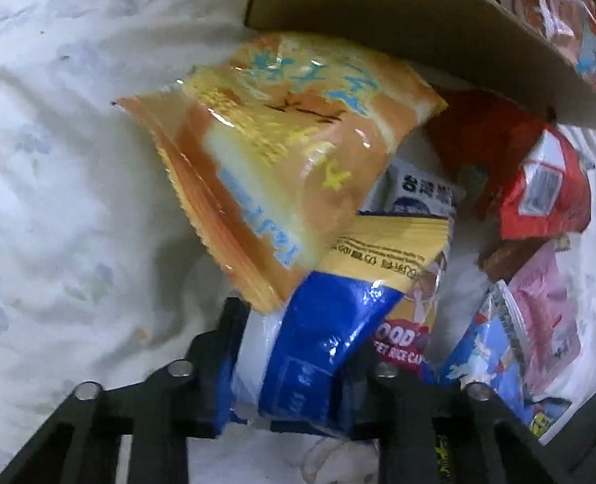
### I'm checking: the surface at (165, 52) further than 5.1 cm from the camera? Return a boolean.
True

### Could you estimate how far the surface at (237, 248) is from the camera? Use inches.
~3 in

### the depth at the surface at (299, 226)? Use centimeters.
~7 cm

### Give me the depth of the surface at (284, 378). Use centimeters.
~8 cm

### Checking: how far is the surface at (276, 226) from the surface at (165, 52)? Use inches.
~4 in

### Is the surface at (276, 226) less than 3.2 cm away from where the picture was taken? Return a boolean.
False

